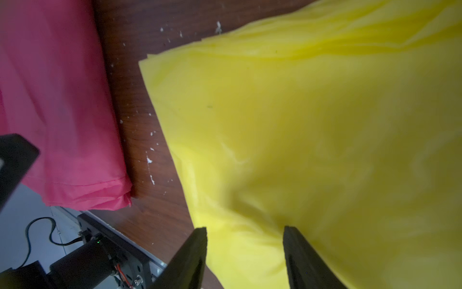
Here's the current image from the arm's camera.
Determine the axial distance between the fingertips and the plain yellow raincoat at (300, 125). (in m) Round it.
0.02 m
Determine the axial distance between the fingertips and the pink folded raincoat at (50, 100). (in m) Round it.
0.10 m
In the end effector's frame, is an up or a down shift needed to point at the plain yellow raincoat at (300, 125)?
up
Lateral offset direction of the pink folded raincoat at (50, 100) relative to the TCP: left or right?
left
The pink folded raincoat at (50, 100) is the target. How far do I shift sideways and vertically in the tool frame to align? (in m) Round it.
left 0.19 m; up 0.05 m
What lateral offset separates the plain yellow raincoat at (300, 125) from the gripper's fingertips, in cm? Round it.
right 3 cm
